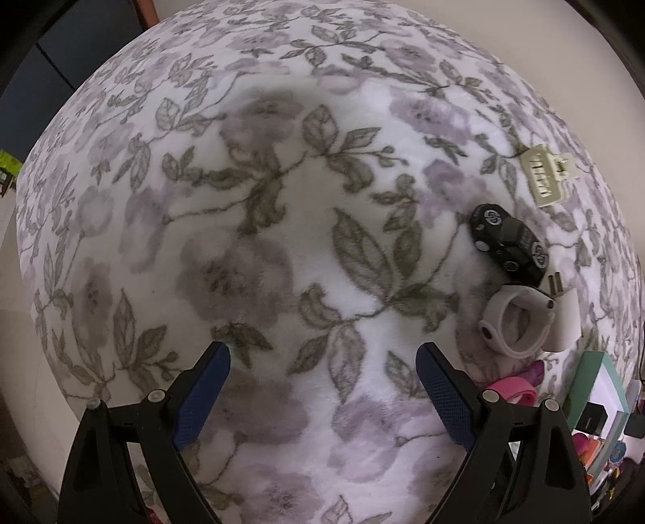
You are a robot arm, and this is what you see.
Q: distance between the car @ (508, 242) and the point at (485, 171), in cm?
7.1 cm
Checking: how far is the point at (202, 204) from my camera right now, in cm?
14.2 cm
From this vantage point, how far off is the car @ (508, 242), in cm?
12.3 cm
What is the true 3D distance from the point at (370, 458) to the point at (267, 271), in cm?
13.3 cm
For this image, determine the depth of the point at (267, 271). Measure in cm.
13.7 cm
